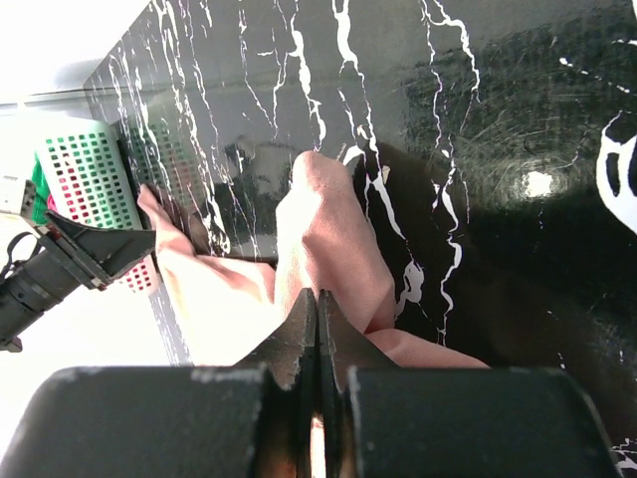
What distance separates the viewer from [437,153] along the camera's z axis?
0.469ft

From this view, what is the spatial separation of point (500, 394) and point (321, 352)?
0.058m

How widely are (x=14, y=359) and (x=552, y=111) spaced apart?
0.967 meters

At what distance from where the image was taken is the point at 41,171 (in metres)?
0.599

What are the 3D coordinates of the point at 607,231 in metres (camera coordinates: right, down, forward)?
(0.078, -0.003, 0.106)

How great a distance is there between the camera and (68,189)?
533mm

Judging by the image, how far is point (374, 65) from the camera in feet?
0.502

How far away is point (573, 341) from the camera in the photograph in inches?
4.83

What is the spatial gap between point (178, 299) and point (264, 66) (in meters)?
0.382

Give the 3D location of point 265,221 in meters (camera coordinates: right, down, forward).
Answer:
(-0.040, -0.015, 0.273)

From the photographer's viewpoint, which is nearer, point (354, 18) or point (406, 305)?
point (354, 18)

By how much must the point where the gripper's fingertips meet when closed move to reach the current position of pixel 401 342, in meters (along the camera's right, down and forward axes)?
(0.035, 0.022, 0.012)

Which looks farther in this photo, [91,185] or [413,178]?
[91,185]

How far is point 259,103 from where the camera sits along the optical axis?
231mm

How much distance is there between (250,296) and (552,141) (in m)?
0.253

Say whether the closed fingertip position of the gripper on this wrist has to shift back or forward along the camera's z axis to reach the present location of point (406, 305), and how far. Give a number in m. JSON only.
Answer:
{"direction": "forward", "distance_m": 0.032}

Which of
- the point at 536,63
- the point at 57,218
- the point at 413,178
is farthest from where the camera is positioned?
the point at 57,218

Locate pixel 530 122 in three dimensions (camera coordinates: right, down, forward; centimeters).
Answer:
(6.1, -3.5, 11.4)

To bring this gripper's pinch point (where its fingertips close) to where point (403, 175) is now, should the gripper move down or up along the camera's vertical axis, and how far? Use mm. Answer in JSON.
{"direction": "up", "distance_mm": 47}

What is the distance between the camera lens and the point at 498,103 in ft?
0.391

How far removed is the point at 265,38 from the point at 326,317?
0.541ft

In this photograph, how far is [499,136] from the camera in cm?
12.2

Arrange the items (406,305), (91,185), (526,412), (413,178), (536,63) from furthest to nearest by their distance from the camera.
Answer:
(91,185) > (406,305) > (413,178) > (536,63) > (526,412)

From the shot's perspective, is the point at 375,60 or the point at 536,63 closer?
the point at 536,63

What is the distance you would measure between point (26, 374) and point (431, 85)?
0.951 m

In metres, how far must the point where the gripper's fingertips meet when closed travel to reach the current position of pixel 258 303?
0.176

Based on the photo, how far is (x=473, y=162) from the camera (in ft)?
0.434
